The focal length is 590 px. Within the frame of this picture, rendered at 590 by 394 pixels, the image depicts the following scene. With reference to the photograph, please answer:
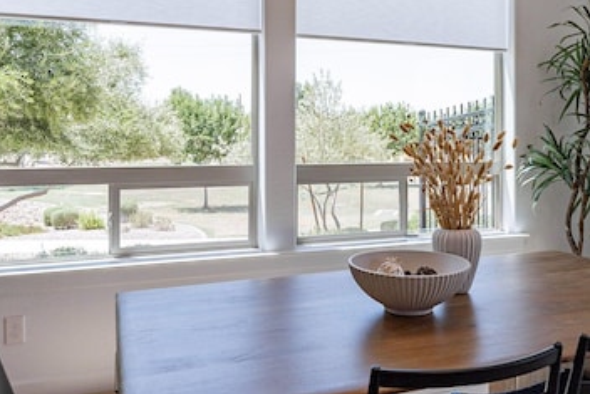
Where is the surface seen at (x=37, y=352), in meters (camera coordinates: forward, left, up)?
(2.89, 1.16, -0.70)

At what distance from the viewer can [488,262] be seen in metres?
2.24

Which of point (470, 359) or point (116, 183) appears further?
point (116, 183)

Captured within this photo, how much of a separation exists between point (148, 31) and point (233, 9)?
0.44 m

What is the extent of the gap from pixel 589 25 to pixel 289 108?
7.10ft

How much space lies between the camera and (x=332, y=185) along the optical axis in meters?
3.34

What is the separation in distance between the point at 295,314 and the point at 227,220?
1610 mm

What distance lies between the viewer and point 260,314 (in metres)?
1.65

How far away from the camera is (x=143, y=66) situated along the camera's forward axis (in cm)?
298

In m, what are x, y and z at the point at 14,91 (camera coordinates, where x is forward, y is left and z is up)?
(2.84, 1.30, 0.50)

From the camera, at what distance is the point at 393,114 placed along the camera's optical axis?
339 centimetres

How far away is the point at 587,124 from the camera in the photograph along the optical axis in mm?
3298

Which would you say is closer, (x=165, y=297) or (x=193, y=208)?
(x=165, y=297)

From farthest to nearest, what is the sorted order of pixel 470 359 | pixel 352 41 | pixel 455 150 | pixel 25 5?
1. pixel 352 41
2. pixel 25 5
3. pixel 455 150
4. pixel 470 359

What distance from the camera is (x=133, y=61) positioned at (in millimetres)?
2959

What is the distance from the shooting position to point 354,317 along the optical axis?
160cm

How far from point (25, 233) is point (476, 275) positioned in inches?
82.3

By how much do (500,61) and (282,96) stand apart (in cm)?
149

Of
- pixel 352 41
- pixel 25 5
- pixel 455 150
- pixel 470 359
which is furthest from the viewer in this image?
pixel 352 41

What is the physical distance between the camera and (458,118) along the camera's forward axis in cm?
359

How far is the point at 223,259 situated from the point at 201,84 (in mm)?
898

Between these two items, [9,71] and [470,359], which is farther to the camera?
[9,71]

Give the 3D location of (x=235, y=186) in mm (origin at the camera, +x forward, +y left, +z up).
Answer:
(3196, 310, 60)
